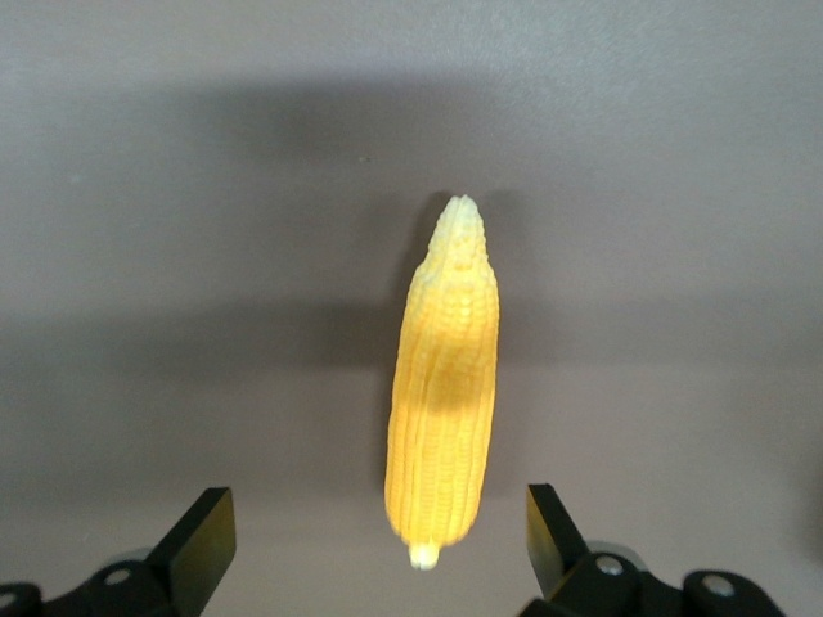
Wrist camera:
Distance from the end of the fingers to the corn near (x=446, y=354), please. [centimetres] Round it. Reply in plain English.
The fingertips are 6 cm from the corn near (x=446, y=354).
